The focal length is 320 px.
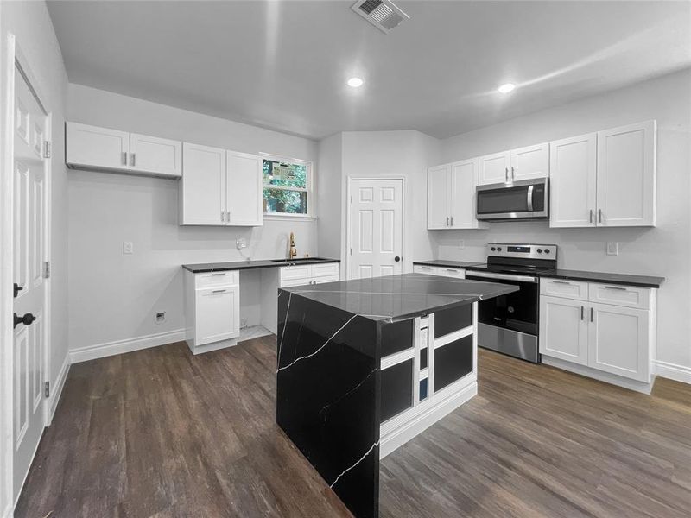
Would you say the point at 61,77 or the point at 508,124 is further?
the point at 508,124

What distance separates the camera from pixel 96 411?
230cm

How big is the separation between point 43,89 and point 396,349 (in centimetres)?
274

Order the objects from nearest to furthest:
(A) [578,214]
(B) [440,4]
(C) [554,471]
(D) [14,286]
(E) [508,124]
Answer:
1. (D) [14,286]
2. (C) [554,471]
3. (B) [440,4]
4. (A) [578,214]
5. (E) [508,124]

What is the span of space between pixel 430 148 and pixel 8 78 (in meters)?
4.38

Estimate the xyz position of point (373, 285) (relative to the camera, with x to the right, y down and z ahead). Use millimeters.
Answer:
(201, 188, 2285)

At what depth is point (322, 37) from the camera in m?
2.41

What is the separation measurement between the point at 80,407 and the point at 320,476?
1919 millimetres

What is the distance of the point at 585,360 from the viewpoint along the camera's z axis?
293cm

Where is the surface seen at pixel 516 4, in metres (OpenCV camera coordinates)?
(1.11, -1.65, 2.08)

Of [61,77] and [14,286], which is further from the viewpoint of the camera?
[61,77]

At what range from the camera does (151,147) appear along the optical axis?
10.8 feet

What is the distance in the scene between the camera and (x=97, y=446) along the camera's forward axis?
75.5 inches

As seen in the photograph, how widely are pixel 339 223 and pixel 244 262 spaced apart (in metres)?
1.41

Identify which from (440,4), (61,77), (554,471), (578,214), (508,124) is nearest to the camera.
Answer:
(554,471)

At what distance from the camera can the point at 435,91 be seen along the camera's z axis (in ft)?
10.9

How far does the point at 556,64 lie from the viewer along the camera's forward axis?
275 centimetres

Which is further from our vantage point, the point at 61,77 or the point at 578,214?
the point at 578,214

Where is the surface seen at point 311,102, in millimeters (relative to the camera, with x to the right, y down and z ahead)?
(-379, -1739, 3547)

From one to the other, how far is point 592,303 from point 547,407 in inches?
43.7

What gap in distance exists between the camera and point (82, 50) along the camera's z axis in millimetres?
2600

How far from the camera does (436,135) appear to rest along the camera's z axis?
471 cm

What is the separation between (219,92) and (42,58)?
1.50 metres
